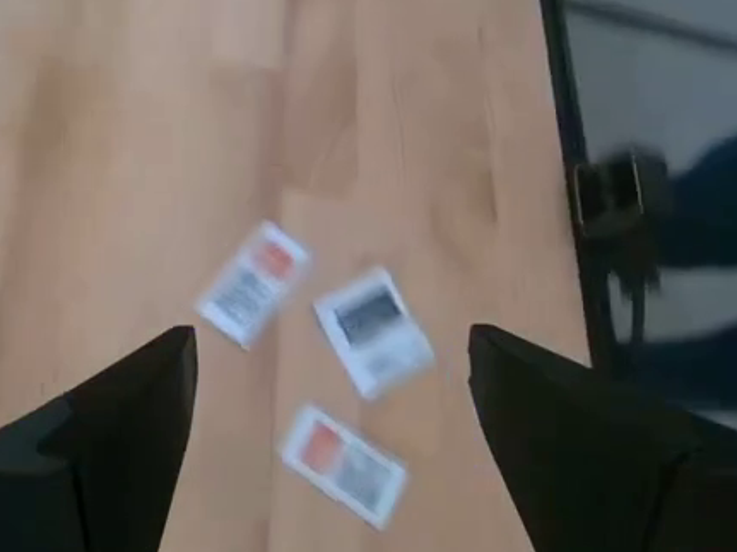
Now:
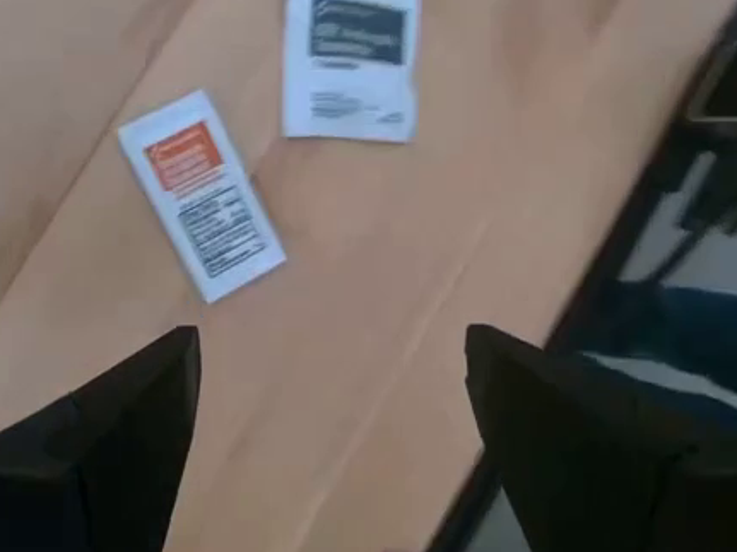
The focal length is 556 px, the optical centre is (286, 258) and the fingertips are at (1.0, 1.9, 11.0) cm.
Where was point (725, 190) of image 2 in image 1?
[633, 266]
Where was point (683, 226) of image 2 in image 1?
[627, 298]
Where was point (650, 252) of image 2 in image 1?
[622, 320]
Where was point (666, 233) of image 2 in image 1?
[621, 305]
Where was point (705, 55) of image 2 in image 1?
[565, 181]
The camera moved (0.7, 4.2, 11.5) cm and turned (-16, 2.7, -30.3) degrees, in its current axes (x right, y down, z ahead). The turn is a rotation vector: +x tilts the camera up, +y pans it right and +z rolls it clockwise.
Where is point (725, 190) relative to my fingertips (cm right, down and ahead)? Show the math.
In image 1: (633, 266)
Lens distortion: small
Without the rotation = (633, 266) rotated by (16, -2.7, 30.3) degrees = (586, 281)
Parallax in x = 586 - 725 = -139 px
Pixels from centre = 586 - 286 = 300 px
Depth = (focal length * move right - pixels from centre * move ahead) / parallax = (556 * 0.7 - 300 * 11.5) / (-139) = (389.2 - 3450) / (-139) = -3060.8 / (-139) = 22.0 cm
Right of the camera ~ 17.6 cm
Down from the camera ~ -2.7 cm
Offset = (right, down, depth) - fingertips = (17.6, -2.7, 22.0) - (1.0, 1.9, 11.0) = (16.6, -4.6, 11.0) cm
Would the fingertips close on that exact spot? no
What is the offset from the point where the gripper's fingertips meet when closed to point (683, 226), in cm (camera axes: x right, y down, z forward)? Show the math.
In image 1: (627, 298)
Lens distortion: small
Without the rotation = (627, 298) rotated by (16, -2.7, 30.3) degrees = (562, 303)
Parallax in x = 562 - 683 = -121 px
Pixels from centre = 562 - 286 = 276 px
Depth = (focal length * move right - pixels from centre * move ahead) / parallax = (556 * 0.7 - 276 * 11.5) / (-121) = (389.2 - 3174) / (-121) = -2784.8 / (-121) = 23.0 cm
Right of the camera ~ 16.6 cm
Down from the camera ~ -1.3 cm
Offset = (right, down, depth) - fingertips = (16.6, -1.3, 23.0) - (1.0, 1.9, 11.0) = (15.6, -3.2, 12.0) cm
Would the fingertips close on that exact spot? no
